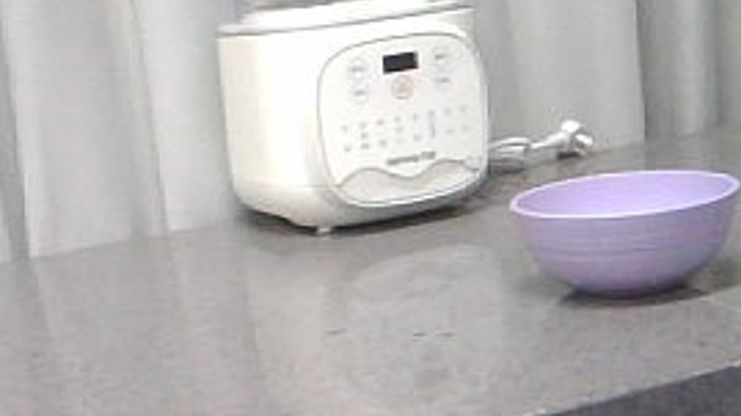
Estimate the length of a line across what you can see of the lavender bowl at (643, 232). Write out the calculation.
Physical size ≈ 11.6 cm
Edges: (522, 232), (725, 232)
Size in pixels = 725 − 522 = 203 px
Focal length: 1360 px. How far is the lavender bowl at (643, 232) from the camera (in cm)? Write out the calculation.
Distance = focal length × physical size / size in pixels = 1360 × 11.6 / 203 = 77.7 cm
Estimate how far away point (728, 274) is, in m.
0.837
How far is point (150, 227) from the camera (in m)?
1.216
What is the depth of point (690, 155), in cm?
126.0
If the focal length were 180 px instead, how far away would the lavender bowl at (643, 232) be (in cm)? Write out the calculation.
Distance = focal length × physical size / size in pixels = 180 × 11.6 / 203 = 10.3 cm
